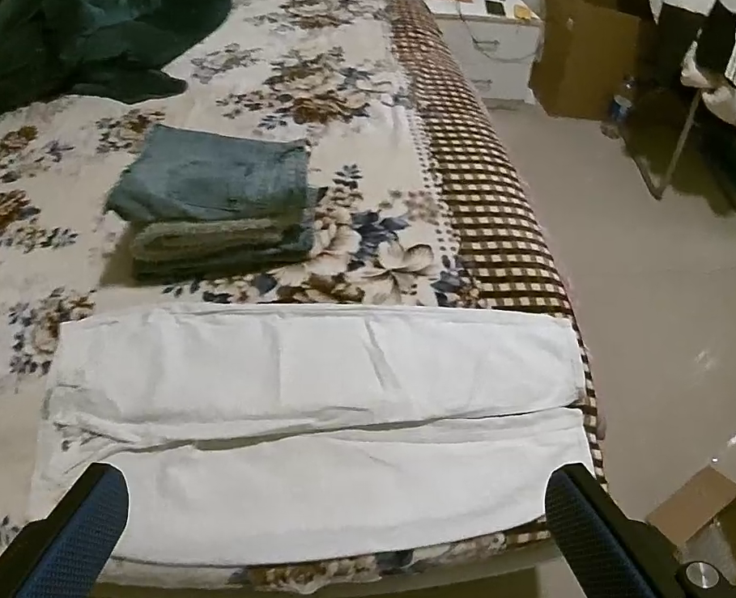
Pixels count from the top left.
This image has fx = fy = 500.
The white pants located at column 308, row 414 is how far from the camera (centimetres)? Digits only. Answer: 69.2
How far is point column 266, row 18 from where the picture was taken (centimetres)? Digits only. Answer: 151.4
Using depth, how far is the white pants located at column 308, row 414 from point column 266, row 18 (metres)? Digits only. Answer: 1.430
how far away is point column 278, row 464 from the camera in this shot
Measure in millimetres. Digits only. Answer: 661
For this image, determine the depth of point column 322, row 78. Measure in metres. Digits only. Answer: 1.227
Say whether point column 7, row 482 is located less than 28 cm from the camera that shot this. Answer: no
